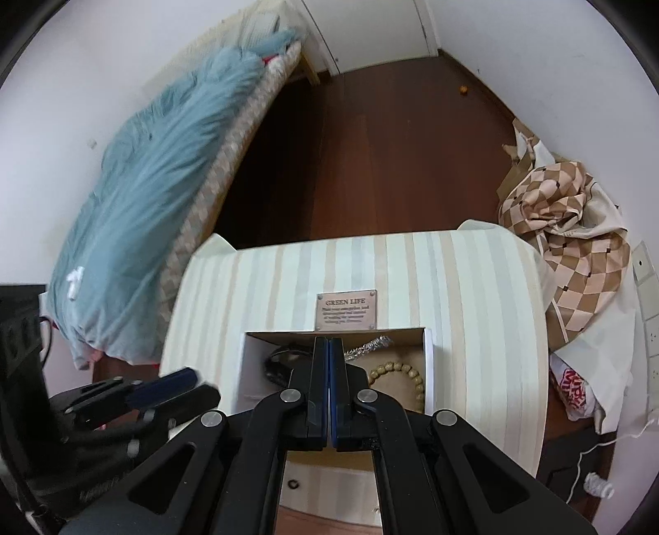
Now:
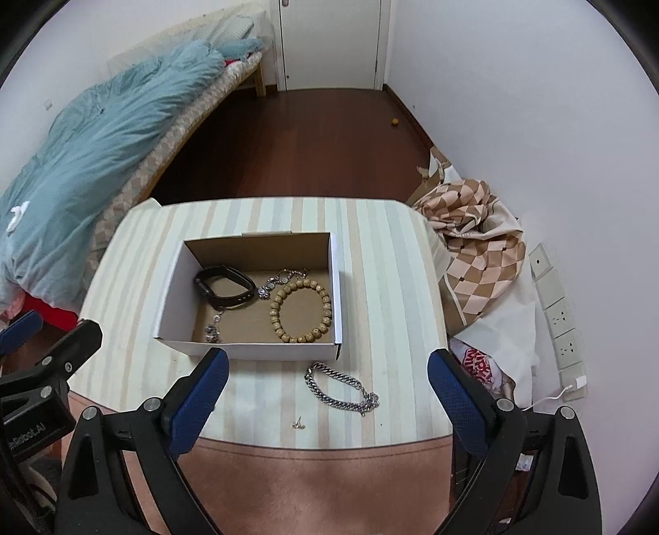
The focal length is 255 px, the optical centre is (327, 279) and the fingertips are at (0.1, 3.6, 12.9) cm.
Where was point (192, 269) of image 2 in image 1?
[262, 353]
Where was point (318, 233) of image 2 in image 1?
[411, 328]
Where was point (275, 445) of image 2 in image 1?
[355, 521]
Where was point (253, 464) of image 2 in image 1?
[333, 531]
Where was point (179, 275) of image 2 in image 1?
[248, 367]
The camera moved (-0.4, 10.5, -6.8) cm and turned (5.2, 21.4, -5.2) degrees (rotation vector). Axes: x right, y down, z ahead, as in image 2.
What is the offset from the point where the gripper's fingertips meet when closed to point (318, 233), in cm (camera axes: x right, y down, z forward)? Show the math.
Same point in image 1: (411, 328)
Lens distortion: small
With the camera's turn undone = (411, 328) rotated by (-5.2, -21.4, 5.2) degrees = (308, 353)
Parallax in y = 353 − 233 = 120 px
Pixels from centre = 353 − 279 = 74 px
Depth = (focal length × move down − pixels from centre × move ahead) ÷ parallax = (255 × 10.5 − 74 × (-6.8)) ÷ 120 = (2677.5 − (-503.2)) ÷ 120 = 3180.7 ÷ 120 = 26.5 cm
Right of the camera = (x − centre x) × depth ÷ focal length = (318 − 327) × 26.5 ÷ 255 = -0.9 cm
Down from the camera = (y − centre y) × depth ÷ focal length = (233 − 279) × 26.5 ÷ 255 = -4.8 cm
Offset = (right, down, depth) − fingertips = (-0.9, -4.8, 26.5) − (0.1, 3.6, 12.9) = (-1.0, -8.4, 13.6) cm
Between the fingers? no
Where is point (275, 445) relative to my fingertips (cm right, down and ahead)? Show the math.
Same point in image 1: (355, 521)
Lens distortion: too large to triangulate
Depth by eye ≈ 21.7 cm
Right of the camera ≈ -5.3 cm
Down from the camera ≈ 17.0 cm
Offset = (right, down, depth) − fingertips = (-5.3, 17.0, 21.7) − (0.1, 3.6, 12.9) = (-5.4, 13.4, 8.8) cm
Between the fingers? no
